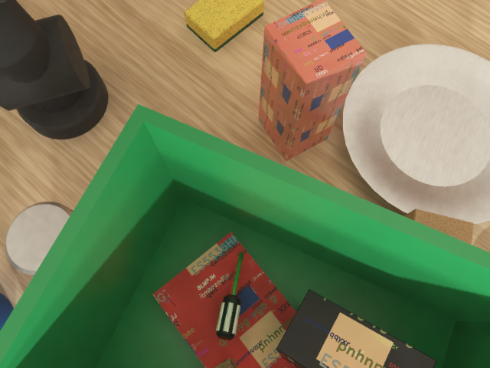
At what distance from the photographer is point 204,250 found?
500 mm

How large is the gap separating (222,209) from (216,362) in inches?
6.68

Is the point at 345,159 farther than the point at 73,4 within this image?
No

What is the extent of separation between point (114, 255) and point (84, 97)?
10.04 inches

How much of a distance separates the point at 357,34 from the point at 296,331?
0.441 meters

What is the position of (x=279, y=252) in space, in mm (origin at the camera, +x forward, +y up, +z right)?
(500, -84, 42)

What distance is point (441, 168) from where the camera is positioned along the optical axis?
0.533 meters

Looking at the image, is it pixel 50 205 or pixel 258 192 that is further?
pixel 50 205

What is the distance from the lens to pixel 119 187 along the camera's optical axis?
1.055ft

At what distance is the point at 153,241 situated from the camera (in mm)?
472

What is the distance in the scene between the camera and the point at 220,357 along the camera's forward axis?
1.479 ft

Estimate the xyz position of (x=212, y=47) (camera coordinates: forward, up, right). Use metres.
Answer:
(0.585, 0.197, -0.047)

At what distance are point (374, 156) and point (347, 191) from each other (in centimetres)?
5.8

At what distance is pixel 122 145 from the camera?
12.15 inches

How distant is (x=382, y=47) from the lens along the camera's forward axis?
1.957ft

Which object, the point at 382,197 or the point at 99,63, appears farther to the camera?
the point at 99,63

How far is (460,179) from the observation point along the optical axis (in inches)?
20.78
